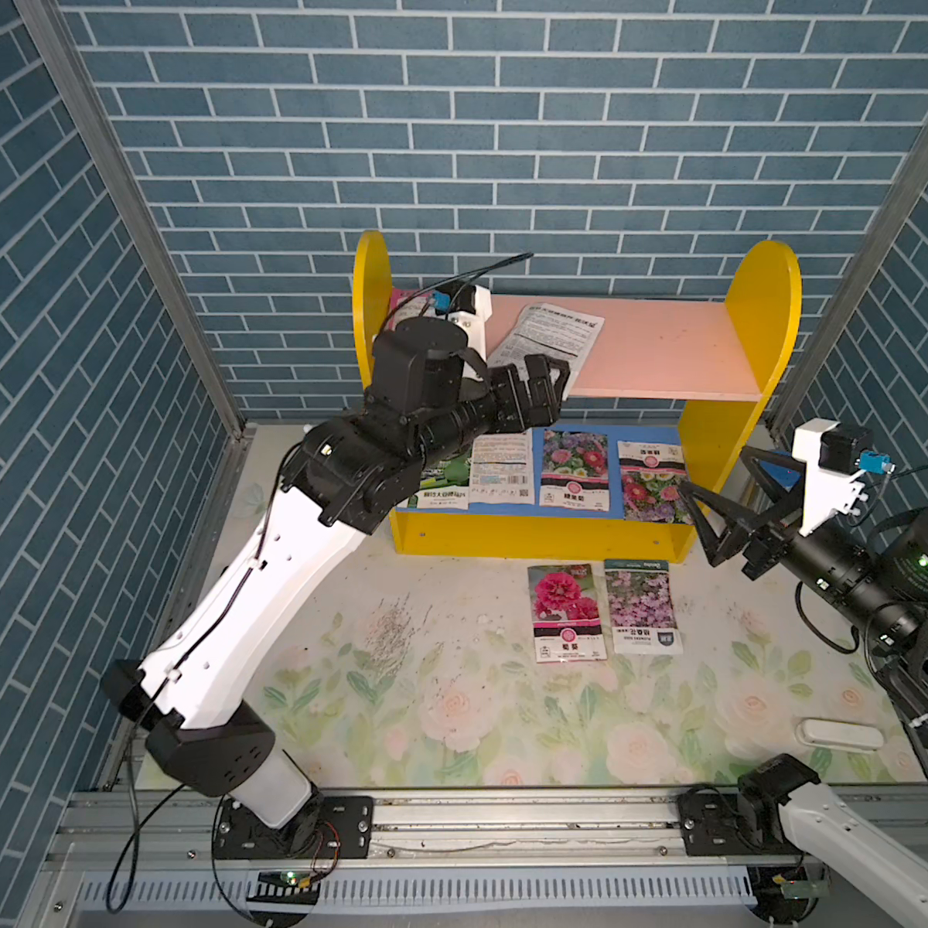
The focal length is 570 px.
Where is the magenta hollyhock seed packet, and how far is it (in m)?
(563, 596), 0.972 m
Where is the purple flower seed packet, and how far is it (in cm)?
(639, 592), 96.4 cm
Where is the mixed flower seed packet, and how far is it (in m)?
(574, 465), 0.968 m
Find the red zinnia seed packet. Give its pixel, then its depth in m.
(654, 479), 0.953 m
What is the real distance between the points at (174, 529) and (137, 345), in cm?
33.0
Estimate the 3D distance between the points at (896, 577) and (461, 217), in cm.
78.4
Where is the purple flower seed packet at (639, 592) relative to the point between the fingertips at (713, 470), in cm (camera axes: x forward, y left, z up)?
40.2, -3.6, -20.5
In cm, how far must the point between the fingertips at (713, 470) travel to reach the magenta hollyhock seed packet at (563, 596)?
47.2
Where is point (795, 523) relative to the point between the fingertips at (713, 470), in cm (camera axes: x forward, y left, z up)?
-8.8, -3.3, -4.4
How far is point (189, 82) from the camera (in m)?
0.778
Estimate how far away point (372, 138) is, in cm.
83.4
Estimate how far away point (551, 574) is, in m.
0.992
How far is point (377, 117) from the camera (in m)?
0.810
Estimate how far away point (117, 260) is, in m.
0.884
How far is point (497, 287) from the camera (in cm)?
102.1
